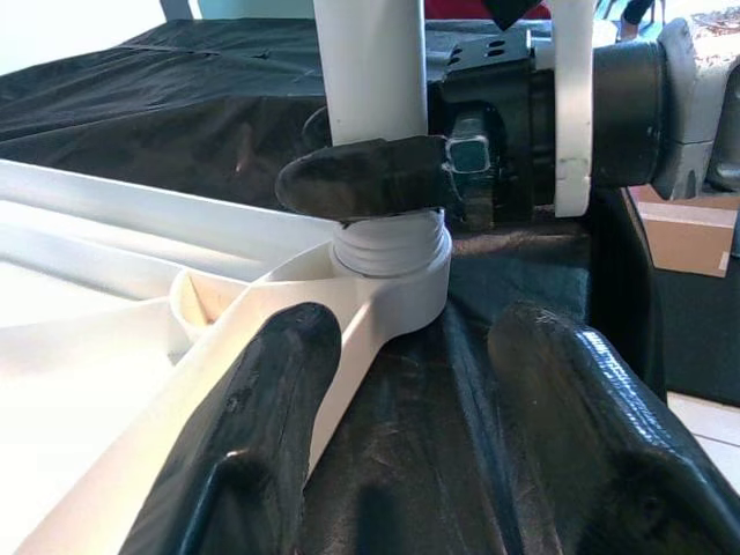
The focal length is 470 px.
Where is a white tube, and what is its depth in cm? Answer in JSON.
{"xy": [371, 39], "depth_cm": 14.4}
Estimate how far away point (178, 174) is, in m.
0.33
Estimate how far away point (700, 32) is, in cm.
12.9
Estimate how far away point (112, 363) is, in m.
0.20
